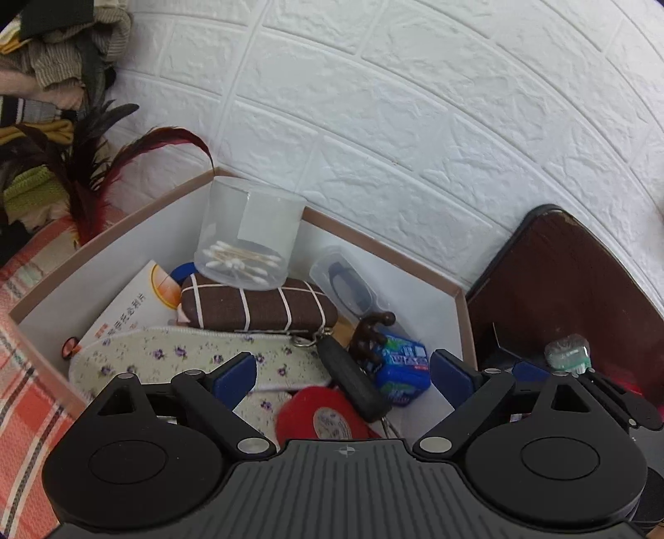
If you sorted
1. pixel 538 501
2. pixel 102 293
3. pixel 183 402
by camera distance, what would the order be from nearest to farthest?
pixel 538 501
pixel 183 402
pixel 102 293

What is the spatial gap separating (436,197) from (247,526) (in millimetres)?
294

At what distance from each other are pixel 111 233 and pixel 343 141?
0.696 ft

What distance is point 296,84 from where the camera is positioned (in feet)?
0.786

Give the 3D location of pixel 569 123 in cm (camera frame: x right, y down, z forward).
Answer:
(21.3, -15.0, 20.8)

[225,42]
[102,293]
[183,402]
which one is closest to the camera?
[183,402]

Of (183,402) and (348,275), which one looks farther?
(348,275)

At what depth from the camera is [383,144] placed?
0.262 meters

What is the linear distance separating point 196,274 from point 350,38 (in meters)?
0.248

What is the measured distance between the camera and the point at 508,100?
0.214m

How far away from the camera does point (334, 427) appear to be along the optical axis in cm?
20.5

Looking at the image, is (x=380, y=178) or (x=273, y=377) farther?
(x=380, y=178)

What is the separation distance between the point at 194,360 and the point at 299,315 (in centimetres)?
10.6

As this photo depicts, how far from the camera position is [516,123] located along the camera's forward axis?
22.4cm

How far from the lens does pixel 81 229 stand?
0.774ft

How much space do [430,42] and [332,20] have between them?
87mm

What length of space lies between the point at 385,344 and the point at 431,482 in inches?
10.12

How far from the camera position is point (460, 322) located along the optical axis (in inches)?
11.50

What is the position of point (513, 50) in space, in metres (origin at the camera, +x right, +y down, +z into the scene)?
(0.148, -0.202, 0.184)

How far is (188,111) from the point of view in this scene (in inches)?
10.35

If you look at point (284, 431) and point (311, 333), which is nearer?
point (284, 431)

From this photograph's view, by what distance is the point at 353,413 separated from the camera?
23.1 cm

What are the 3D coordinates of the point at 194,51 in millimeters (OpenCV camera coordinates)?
(-153, -234, 222)
